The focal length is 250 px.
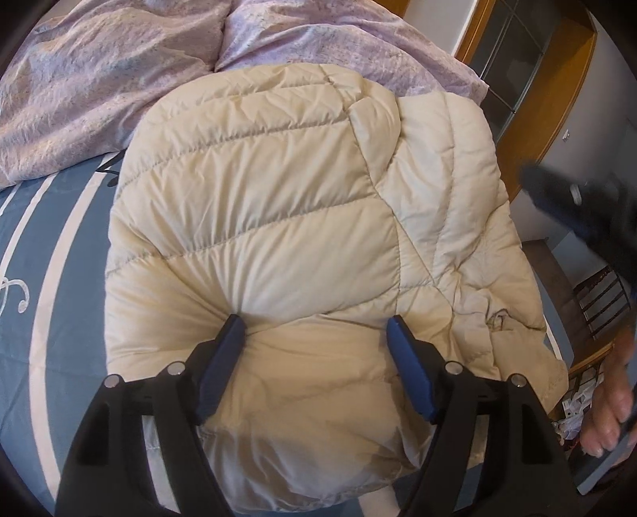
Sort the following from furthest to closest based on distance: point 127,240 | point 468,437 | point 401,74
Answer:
point 401,74, point 127,240, point 468,437

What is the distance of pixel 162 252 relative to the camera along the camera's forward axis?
10.0cm

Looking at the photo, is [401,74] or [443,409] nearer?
[443,409]

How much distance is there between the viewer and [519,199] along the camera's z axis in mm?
1124

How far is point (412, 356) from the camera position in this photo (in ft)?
0.27

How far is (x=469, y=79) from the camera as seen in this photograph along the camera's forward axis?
34.7cm

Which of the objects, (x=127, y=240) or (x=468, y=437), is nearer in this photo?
(x=468, y=437)

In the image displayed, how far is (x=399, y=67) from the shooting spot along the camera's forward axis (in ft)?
0.93

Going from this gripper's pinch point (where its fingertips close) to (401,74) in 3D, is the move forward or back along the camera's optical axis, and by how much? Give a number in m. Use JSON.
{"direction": "forward", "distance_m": 0.160}

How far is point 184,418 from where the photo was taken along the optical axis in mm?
48

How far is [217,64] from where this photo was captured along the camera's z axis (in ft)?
0.90

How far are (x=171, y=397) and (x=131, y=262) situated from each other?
0.234 ft

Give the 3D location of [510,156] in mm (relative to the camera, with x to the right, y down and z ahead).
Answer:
(1156, -604, 1032)

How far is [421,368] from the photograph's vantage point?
0.07 m

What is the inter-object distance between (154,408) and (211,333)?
0.06m

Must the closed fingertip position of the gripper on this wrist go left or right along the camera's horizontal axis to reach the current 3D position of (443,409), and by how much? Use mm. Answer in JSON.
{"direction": "right", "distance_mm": 38}

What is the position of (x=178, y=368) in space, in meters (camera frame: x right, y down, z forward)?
(-0.048, 0.038, 0.068)

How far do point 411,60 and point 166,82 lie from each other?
381 mm

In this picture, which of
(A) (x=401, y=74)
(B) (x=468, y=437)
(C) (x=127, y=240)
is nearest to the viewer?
(B) (x=468, y=437)

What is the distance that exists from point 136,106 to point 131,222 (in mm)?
286

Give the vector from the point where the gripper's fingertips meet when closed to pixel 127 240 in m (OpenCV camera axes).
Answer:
(-0.093, -0.043, -0.037)

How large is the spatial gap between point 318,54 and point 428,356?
1.231ft

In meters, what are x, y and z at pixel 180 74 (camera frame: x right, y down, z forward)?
(-0.203, -0.271, 0.244)

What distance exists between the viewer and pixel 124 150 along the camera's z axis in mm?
267

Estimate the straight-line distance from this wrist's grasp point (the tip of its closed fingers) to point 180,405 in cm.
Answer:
8.7
